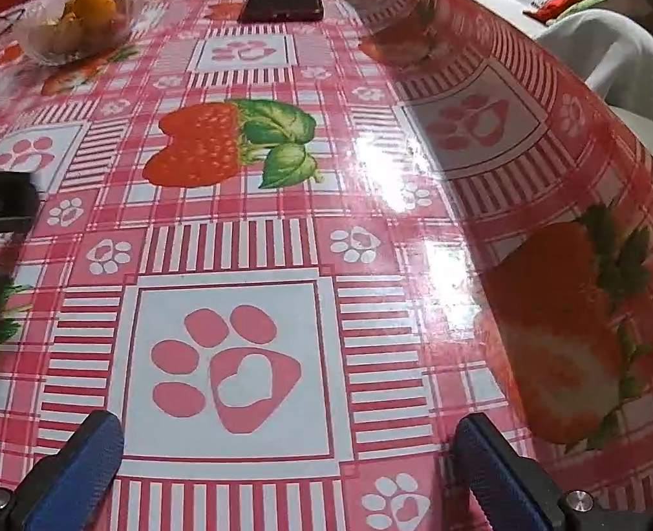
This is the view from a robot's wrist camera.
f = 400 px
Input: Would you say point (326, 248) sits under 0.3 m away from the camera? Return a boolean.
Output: True
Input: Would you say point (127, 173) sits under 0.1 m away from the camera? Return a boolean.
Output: False
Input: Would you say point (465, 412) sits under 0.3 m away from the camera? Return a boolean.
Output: True
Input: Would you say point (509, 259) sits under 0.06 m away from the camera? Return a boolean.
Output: False
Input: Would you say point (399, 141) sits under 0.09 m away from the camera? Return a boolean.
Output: False
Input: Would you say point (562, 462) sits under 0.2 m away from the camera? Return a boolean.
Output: True
